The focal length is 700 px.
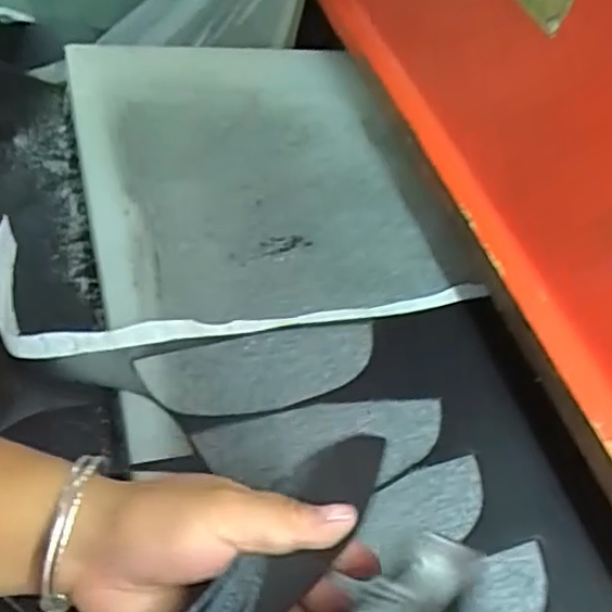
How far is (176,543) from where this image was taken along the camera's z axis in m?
0.289

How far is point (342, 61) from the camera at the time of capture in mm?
718

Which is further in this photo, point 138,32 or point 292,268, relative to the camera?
point 138,32

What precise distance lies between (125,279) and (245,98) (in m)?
0.246

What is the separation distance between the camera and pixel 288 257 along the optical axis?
1.878ft

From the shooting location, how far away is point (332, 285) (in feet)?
1.843

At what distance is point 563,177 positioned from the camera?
1.710 ft

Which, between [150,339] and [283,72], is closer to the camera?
[150,339]

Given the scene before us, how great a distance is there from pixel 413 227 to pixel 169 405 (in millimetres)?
293

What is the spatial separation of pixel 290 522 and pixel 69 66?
20.71 inches

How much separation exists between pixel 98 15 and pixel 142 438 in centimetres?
58.3

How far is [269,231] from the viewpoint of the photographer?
1.914ft

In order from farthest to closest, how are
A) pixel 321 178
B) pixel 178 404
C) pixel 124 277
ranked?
pixel 321 178, pixel 124 277, pixel 178 404

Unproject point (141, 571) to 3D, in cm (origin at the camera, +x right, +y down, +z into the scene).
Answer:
(-6.9, 11.1, 29.6)

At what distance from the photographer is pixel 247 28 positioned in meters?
0.742

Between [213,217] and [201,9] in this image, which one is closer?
[213,217]

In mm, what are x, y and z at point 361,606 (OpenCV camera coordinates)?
(24, 131, 308)

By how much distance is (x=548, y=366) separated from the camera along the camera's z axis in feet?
1.596

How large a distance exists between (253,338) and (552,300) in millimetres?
219

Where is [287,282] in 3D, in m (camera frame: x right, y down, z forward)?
(-0.015, -0.019, 0.554)

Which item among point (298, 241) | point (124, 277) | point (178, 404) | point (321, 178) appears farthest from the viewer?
point (321, 178)

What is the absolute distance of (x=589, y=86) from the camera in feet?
1.499

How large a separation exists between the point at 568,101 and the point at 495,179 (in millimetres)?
76
